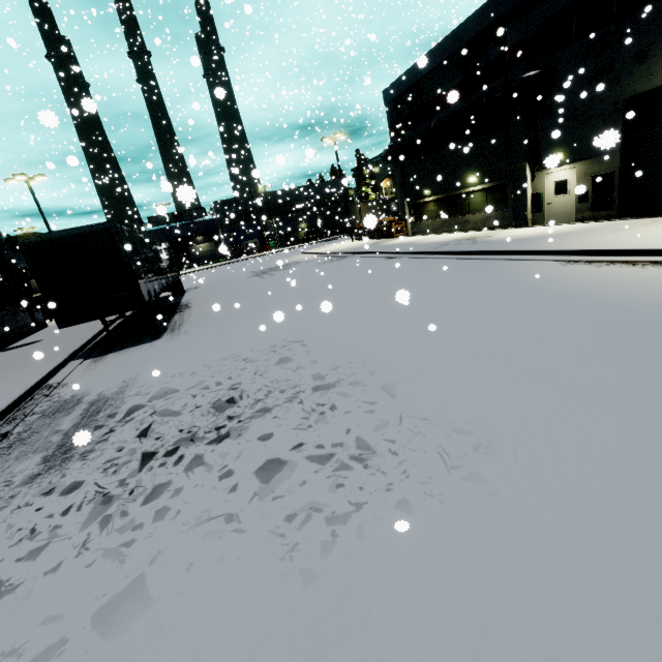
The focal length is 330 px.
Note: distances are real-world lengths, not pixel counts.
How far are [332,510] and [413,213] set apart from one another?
27.1 m

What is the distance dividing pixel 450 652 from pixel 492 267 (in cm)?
1136

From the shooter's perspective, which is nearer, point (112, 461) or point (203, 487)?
point (203, 487)

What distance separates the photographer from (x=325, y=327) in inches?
347

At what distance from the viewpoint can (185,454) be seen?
453 cm

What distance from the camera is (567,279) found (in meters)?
8.36

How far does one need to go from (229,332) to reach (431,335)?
6435 millimetres

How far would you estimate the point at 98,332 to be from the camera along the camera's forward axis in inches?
563

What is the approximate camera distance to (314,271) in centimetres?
2030

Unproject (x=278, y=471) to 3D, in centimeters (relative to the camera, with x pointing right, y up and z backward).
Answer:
(-60, -162, -383)

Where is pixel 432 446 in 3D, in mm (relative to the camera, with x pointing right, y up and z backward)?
(1133, -1282, -3680)

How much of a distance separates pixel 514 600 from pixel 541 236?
48.8ft

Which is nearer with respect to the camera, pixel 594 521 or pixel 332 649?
pixel 332 649

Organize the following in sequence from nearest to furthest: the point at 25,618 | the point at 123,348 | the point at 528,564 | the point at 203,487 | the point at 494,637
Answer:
the point at 494,637, the point at 528,564, the point at 25,618, the point at 203,487, the point at 123,348

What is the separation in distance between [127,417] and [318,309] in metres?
6.23

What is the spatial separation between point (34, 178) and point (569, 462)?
33679mm

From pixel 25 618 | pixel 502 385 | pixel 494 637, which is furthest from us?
pixel 502 385

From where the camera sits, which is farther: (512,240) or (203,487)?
(512,240)

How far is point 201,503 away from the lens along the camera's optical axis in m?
3.58

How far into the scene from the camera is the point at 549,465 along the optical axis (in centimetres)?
309

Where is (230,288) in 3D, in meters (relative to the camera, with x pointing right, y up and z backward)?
(-6.50, 2.77, -21.33)

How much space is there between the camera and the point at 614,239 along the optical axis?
33.9 ft

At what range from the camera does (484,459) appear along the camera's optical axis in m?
3.34
